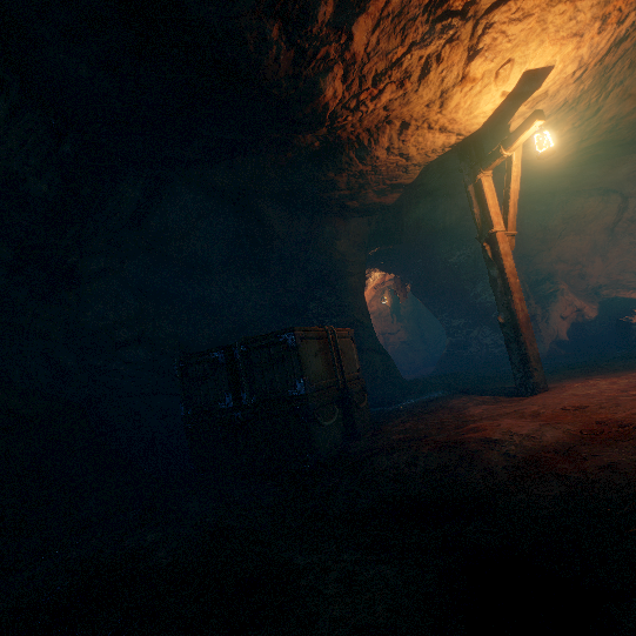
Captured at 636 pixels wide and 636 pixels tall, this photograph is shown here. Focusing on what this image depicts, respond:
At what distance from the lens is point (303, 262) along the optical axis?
10238mm

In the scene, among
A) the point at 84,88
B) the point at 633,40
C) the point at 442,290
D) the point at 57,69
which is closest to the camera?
the point at 57,69

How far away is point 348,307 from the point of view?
987 cm

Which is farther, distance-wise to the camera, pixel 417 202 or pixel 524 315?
pixel 417 202

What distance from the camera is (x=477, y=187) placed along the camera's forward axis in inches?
276

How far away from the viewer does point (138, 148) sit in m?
6.05

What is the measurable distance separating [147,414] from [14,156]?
4.43m

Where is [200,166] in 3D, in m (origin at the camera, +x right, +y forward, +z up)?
(-2.15, 7.01, 2.76)

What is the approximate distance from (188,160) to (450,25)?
4432 mm

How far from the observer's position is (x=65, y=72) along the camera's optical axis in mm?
4523

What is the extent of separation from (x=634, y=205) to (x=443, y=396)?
11.2 m

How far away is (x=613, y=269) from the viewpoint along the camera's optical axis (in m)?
14.6

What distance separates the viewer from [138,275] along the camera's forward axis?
7.77 m

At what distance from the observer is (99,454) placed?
4261mm

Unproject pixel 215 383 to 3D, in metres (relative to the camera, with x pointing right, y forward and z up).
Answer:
(-1.40, 5.10, -0.91)

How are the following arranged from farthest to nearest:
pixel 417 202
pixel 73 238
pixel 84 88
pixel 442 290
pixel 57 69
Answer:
pixel 442 290 > pixel 417 202 > pixel 73 238 > pixel 84 88 > pixel 57 69

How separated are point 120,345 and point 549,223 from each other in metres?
13.4

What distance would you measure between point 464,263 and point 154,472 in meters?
11.1

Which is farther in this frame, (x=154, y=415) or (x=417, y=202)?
(x=417, y=202)

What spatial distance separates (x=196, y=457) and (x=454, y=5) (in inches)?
252

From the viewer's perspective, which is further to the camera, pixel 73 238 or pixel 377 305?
pixel 377 305

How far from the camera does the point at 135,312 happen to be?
7.23 metres

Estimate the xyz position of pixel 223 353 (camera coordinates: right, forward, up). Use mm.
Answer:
(-1261, 5015, -484)
